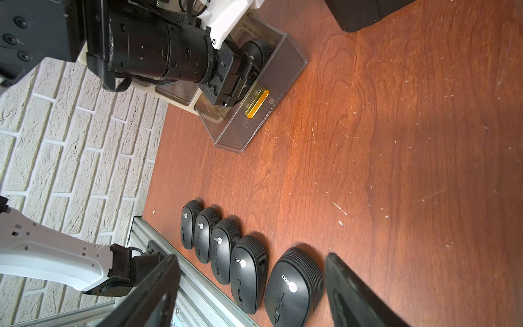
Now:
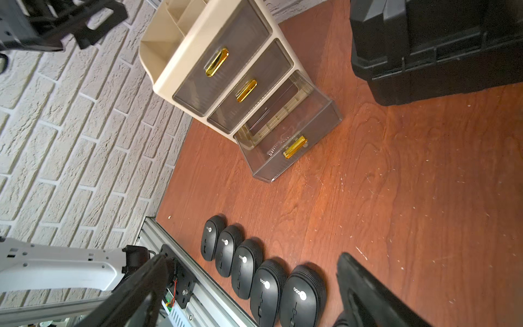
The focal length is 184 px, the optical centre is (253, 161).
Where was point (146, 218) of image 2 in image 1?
[135, 218]
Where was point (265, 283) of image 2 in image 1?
[241, 262]
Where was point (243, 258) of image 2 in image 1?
[218, 239]
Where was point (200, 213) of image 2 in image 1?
[180, 202]
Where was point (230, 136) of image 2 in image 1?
[191, 108]
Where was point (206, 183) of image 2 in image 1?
[183, 169]
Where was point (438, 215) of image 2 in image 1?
[424, 143]
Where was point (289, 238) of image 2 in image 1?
[264, 208]
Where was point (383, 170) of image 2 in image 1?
[356, 107]
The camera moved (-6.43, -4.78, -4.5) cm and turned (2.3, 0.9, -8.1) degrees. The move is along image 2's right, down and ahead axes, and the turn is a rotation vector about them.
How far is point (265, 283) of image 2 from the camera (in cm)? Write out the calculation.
Match in image 1: (241, 262)
Lens distortion: small, but non-square pixels can throw off triangulation
Depth ≈ 31.1 cm
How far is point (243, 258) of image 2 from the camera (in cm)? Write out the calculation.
Match in image 1: (218, 239)
Lens distortion: small, but non-square pixels can throw off triangulation
Depth ≈ 35.2 cm
